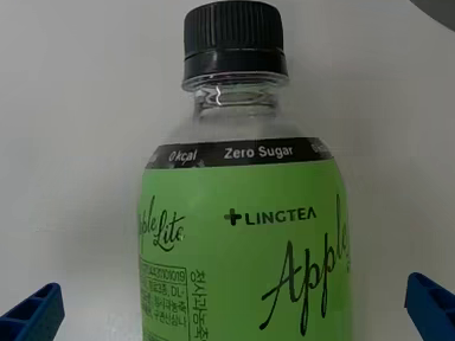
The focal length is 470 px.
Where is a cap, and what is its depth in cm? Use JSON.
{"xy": [232, 40], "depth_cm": 13.1}
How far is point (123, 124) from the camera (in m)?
0.18
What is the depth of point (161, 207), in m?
0.12
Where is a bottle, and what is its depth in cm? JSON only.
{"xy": [250, 310], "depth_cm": 11.3}
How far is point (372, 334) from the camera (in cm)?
17.7
